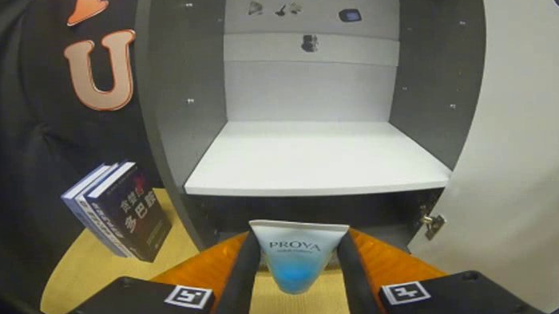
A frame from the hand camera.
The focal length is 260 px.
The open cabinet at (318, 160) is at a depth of 41.7 cm.
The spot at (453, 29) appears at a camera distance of 29.0 cm.
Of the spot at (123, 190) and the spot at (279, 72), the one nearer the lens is the spot at (123, 190).
